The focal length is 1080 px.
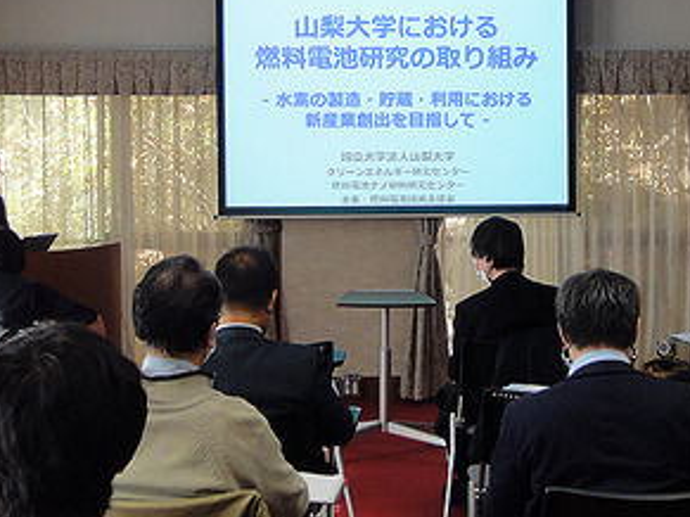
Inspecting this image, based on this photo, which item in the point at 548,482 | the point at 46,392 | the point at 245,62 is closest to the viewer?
the point at 46,392

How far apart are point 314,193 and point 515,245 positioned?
2.19 m

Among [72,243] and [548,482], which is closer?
[548,482]

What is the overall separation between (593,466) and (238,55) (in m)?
4.34

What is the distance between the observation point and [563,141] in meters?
6.13

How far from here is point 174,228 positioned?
6.47m

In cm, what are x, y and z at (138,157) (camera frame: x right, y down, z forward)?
(-122, -60, 646)

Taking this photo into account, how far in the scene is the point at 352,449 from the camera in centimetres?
549

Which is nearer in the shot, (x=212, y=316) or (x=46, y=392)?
(x=46, y=392)

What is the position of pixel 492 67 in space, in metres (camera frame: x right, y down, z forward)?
(0.84, -1.08, 6.08)

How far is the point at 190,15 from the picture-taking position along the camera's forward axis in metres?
6.43

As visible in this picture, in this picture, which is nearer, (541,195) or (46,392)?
(46,392)

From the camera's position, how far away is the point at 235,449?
2033 millimetres

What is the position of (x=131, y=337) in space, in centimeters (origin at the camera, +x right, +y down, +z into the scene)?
(-128, 48, 657)

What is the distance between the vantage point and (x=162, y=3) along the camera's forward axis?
6433 mm

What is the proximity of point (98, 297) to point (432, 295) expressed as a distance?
6.47 feet

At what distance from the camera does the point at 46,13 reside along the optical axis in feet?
21.2

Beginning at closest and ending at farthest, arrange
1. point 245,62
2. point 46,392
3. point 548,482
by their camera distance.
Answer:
point 46,392
point 548,482
point 245,62

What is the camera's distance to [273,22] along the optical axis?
239 inches

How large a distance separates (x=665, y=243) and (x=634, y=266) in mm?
239

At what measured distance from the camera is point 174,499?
1.98 metres

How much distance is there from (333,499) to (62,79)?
4.59 m

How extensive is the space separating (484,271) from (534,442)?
202 centimetres
